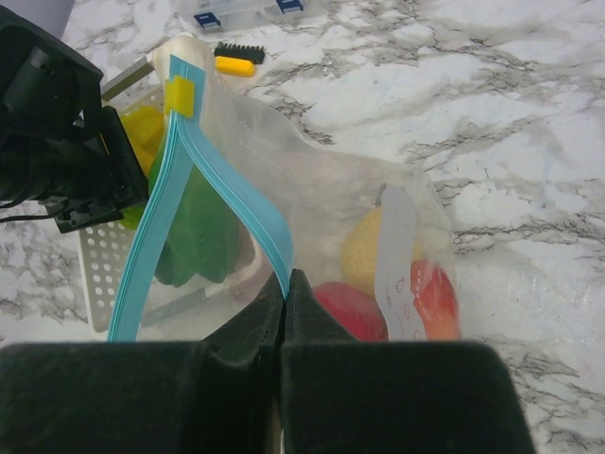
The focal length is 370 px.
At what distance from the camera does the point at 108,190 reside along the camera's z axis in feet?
1.097

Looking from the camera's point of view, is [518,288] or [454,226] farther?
[454,226]

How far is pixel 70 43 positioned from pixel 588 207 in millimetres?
777

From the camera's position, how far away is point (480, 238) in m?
0.341

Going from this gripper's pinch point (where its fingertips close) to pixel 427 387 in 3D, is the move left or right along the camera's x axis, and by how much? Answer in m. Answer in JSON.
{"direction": "right", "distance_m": 0.016}

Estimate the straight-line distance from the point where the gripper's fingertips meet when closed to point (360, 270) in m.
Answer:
0.156

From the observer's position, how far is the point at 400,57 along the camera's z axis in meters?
0.405

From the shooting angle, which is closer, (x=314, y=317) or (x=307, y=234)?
(x=314, y=317)

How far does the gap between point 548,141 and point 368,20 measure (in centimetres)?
24.0

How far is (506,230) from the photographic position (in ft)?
1.099

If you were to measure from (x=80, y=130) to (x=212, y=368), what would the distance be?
329mm

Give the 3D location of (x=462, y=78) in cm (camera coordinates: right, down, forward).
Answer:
(16.1, -15.4, 37.6)

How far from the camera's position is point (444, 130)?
37.3cm

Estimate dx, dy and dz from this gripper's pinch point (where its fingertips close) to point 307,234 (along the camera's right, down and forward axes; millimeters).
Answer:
(9, -14, 252)

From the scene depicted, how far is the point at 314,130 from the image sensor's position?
0.425m

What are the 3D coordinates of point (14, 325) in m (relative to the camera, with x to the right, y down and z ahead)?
(-0.429, 0.143, 0.542)

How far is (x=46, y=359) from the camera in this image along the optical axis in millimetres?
33

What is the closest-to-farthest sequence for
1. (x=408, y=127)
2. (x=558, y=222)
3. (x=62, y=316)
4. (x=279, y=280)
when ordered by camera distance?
(x=279, y=280)
(x=558, y=222)
(x=408, y=127)
(x=62, y=316)

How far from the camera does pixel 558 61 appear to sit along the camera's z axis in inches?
13.66

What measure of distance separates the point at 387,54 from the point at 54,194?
14.12 inches

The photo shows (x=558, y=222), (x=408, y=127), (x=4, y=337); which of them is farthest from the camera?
(x=4, y=337)

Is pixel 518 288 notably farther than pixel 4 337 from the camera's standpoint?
No

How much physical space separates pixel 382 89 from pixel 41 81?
0.312 m

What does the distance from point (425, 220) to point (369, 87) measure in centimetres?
16.6

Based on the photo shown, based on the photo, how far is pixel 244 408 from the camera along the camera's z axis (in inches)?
2.08

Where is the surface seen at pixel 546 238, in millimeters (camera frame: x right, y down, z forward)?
(212, 9, 322)

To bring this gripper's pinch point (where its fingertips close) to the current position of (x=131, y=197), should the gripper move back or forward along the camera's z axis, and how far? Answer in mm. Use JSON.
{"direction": "forward", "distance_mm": 189}
